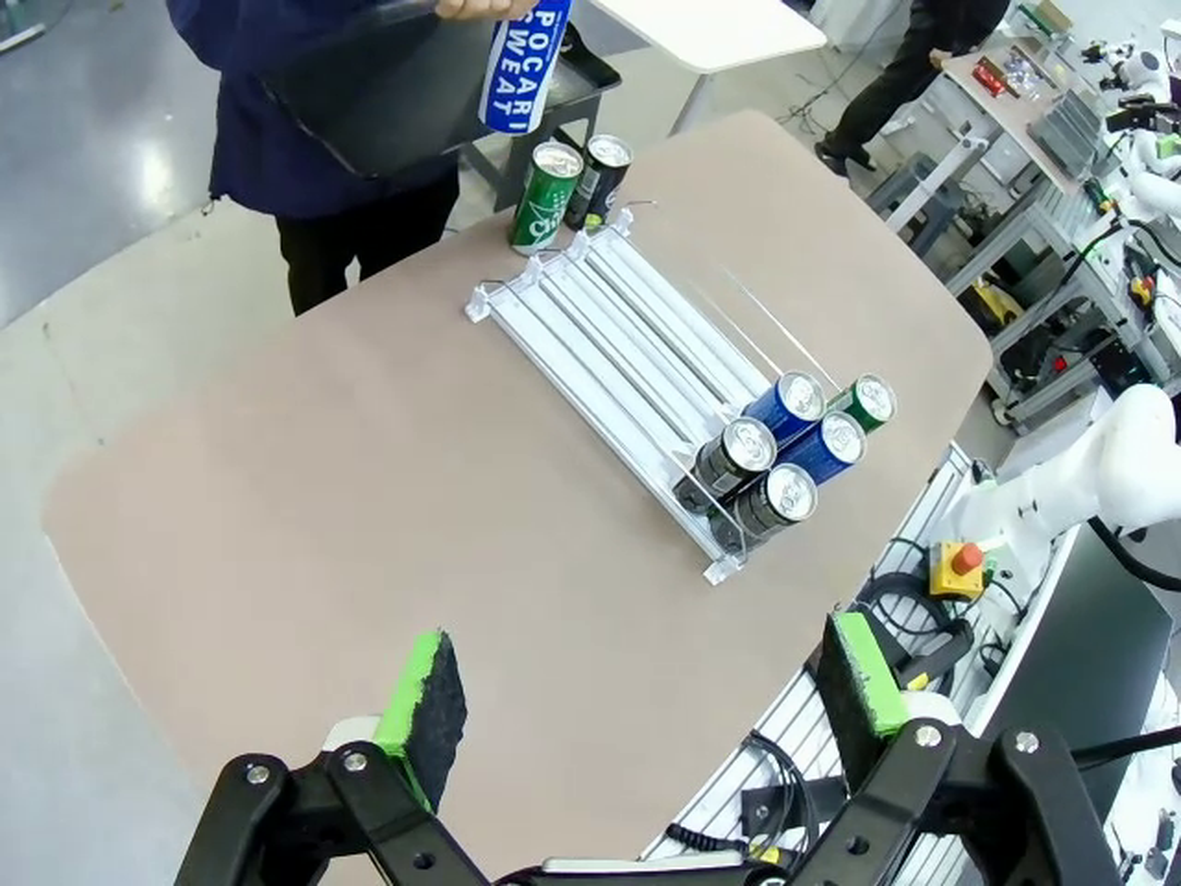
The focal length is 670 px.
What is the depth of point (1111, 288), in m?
1.65
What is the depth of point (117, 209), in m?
1.54
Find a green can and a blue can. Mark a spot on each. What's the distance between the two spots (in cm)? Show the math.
Green can: pixel (871, 405), depth ≈ 60.9 cm
Blue can: pixel (788, 407), depth ≈ 57.6 cm
Offset across the image ≈ 9.7 cm
Depth offset = 60.9 - 57.6 = 3.3 cm
Straight-line distance = sqrt(offset across the image^2 + depth offset^2) = sqrt(9.7^2 + 3.3^2) = 10.2 cm
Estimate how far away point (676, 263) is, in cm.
79.9
